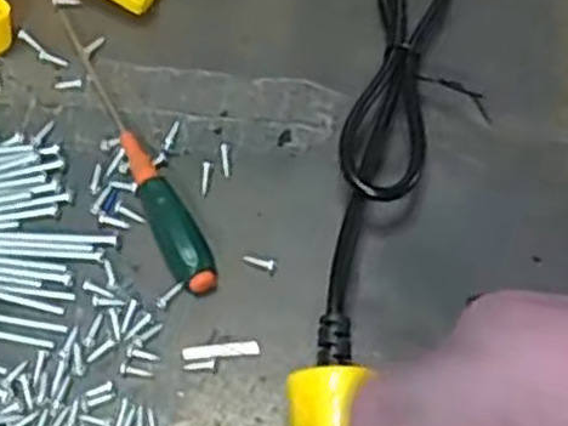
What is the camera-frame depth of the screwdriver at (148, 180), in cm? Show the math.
Edge pixels: (63, 9), (207, 295)
Actual size across the line of sight ≈ 13.7 cm
Size in the image = √((207 - 63)² + (295 - 9)²) = 320 px
Focal length ≈ 870 px
Distance = focal length × actual size / size in the image = 870 × 13.7 / 320 = 37.2 cm
